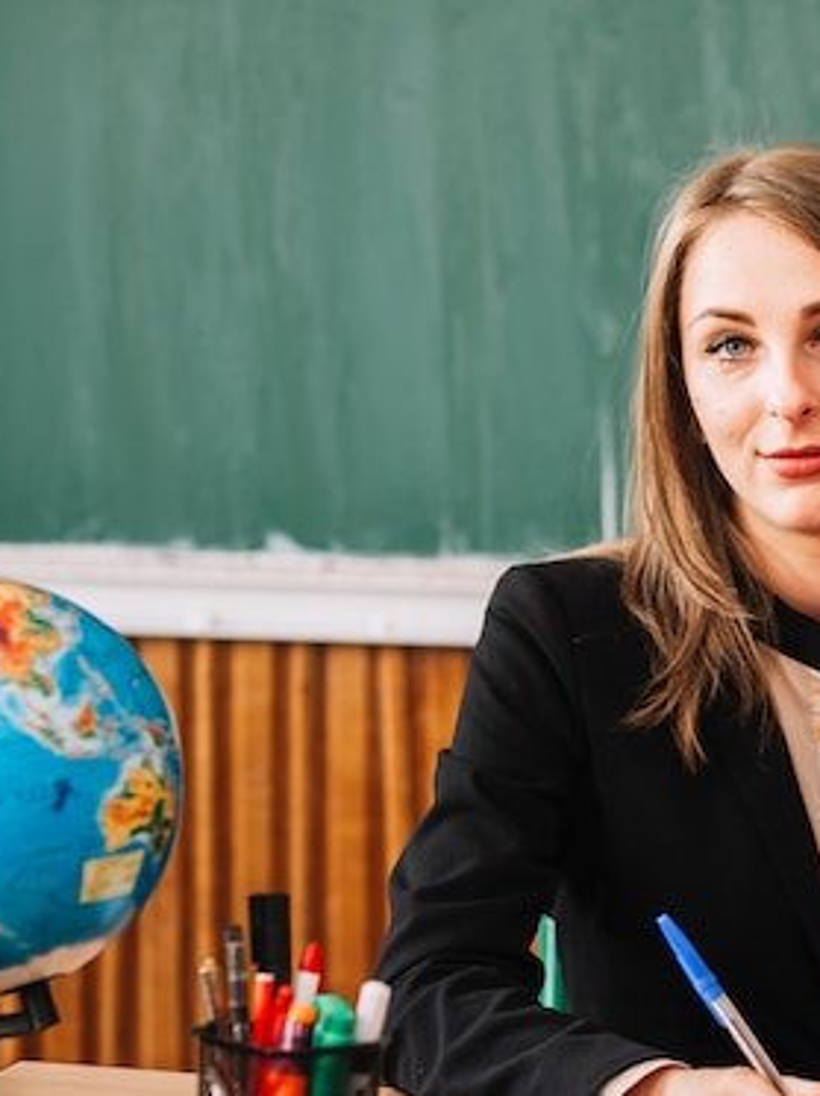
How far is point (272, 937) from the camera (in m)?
1.424
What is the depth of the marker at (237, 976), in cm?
137.4
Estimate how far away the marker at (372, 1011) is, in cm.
136.1
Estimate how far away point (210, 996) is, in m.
1.387
